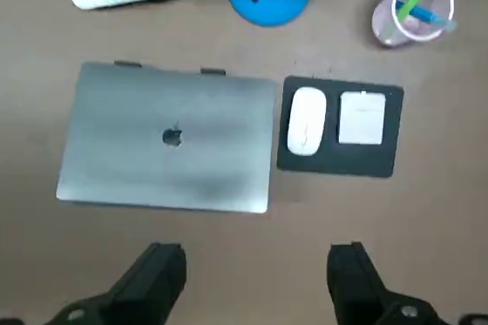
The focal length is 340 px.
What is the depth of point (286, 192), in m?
0.597
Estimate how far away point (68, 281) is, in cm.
60.0
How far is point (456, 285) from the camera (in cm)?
64.3
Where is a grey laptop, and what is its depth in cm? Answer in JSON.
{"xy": [160, 138], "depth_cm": 51.4}
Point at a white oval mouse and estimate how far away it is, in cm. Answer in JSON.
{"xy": [308, 113], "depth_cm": 55.3}
